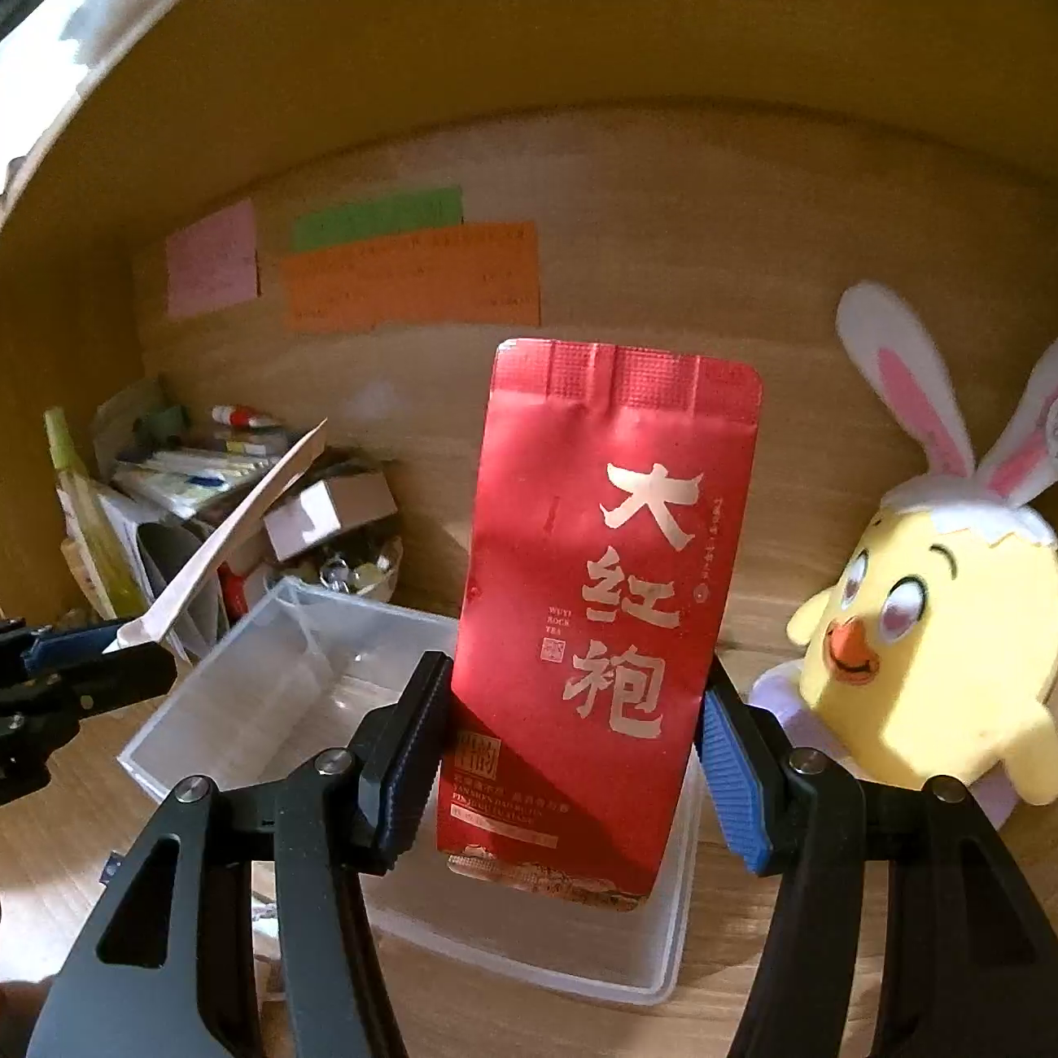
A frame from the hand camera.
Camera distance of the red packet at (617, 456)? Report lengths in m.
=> The red packet at (617, 456) sits about 0.091 m away.
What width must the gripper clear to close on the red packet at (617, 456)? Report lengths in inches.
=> It's about 2.0 in across.
